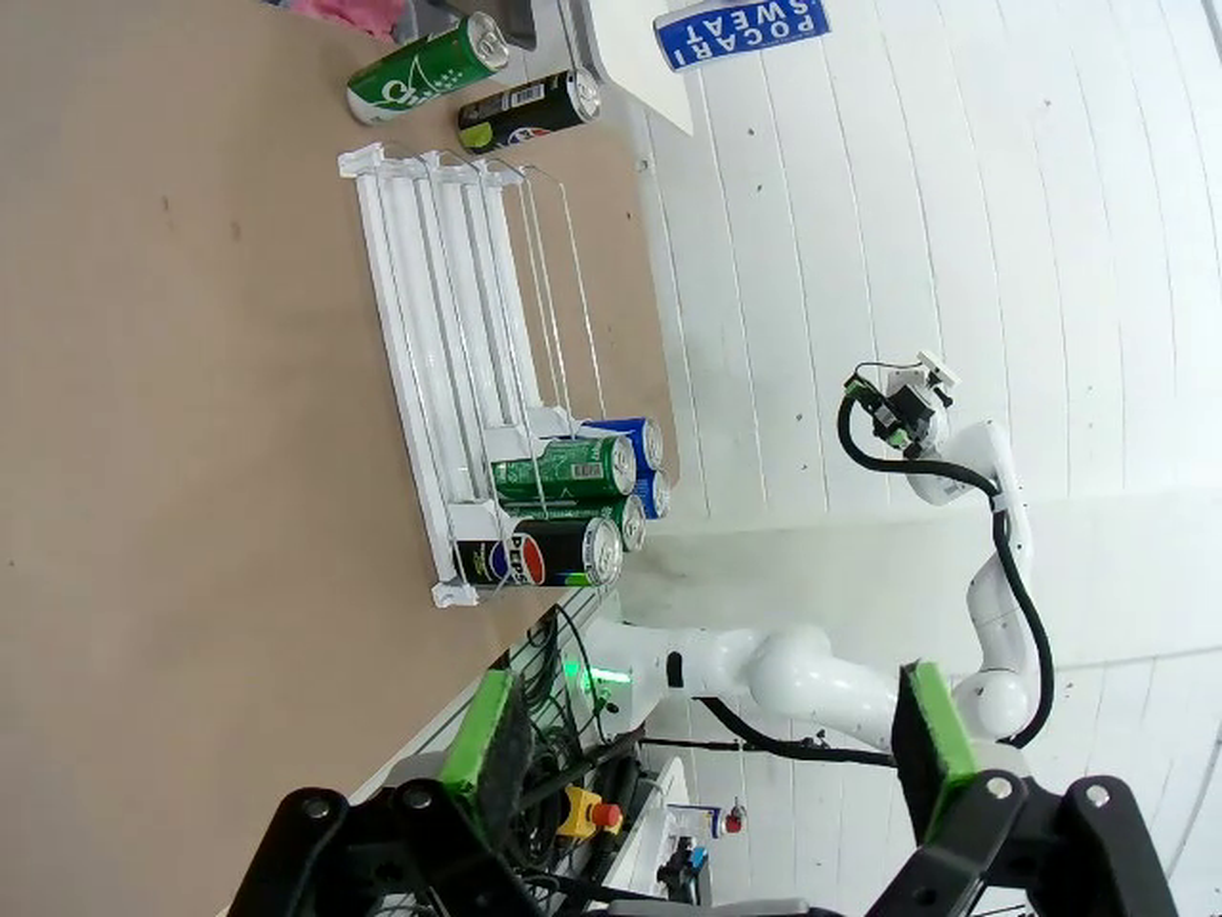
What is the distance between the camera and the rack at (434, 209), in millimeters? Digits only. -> 575
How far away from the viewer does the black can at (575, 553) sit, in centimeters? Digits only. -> 52.3
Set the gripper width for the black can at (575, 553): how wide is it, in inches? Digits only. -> 2.0
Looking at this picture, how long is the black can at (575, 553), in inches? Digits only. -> 5.4
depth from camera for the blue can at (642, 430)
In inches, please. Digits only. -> 25.4
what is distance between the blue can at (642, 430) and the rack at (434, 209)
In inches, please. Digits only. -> 11.0
